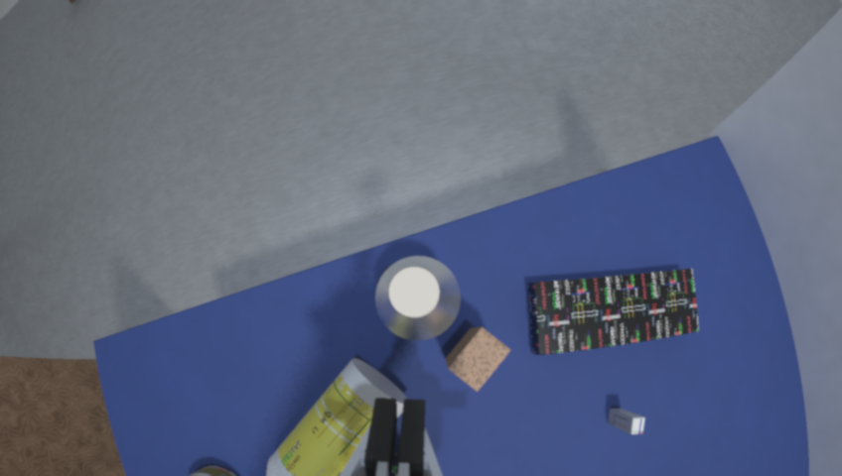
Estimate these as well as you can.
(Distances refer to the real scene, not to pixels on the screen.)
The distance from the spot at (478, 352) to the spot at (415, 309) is 0.062 m.
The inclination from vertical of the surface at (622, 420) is 0°.
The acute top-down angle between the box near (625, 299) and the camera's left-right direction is 2°.
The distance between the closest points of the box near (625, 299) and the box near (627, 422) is 0.065 m.
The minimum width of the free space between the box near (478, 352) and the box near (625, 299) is 0.038 m.
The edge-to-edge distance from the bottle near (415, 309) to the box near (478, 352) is 0.017 m.
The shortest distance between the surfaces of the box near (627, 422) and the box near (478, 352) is 0.140 m.
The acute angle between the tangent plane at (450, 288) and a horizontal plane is 57°.
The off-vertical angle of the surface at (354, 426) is 74°.
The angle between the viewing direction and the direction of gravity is 14°.
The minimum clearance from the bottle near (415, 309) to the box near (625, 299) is 0.071 m.
